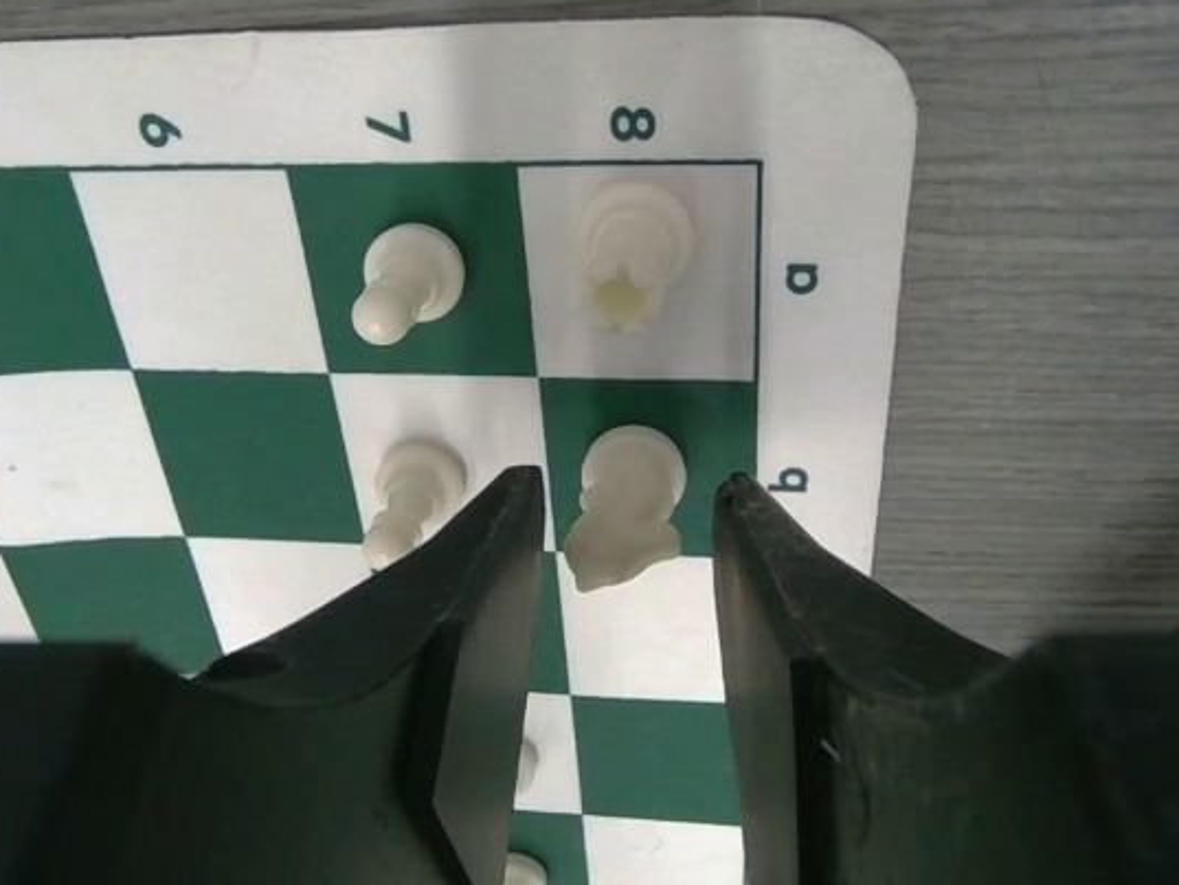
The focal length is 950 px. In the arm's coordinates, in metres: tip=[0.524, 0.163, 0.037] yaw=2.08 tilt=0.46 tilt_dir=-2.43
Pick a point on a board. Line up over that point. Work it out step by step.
Board: pixel (66, 413)
Where the gripper would land: (626, 461)
Error right in the image ≈ -0.105 m
Error up in the image ≈ -0.002 m
Image right, in the arm's axes = (cos(yaw), sin(yaw)) = (cos(2.08), sin(2.08)) = (-0.487, 0.873)
Image up, in the arm's axes = (-sin(yaw), cos(yaw)) = (-0.873, -0.487)
Move = error right * image right + error up * image up = -0.105 * (-0.487, 0.873) + (-0.002) * (-0.873, -0.487) = (0.053, -0.091) m
Goal = tip + move = (0.524, 0.163) + (0.053, -0.091) = (0.577, 0.072) m
Length of the move = sqrt(0.053^2 + (-0.091)^2) = 0.105 m
Already lined up (within 0.02 m)? 0.105 >= 0.02, so no
